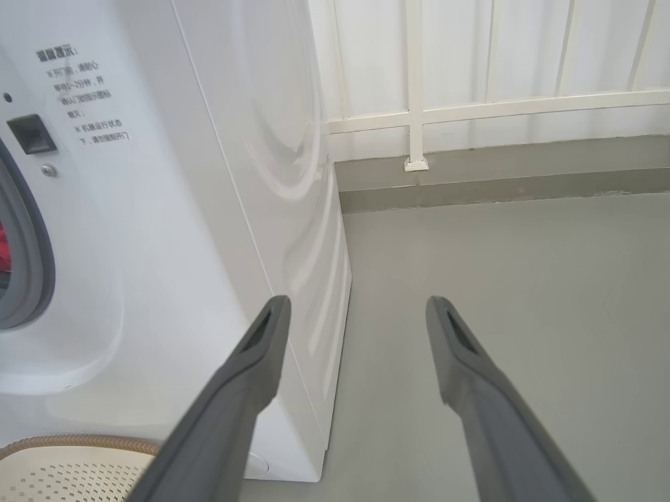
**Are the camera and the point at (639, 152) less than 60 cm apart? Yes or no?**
no

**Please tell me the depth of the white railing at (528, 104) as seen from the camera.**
101.8 cm

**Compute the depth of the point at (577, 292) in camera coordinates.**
66.7 cm

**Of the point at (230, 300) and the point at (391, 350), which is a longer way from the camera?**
the point at (391, 350)

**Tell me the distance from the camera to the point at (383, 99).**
112.7 cm

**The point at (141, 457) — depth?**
38.6 cm

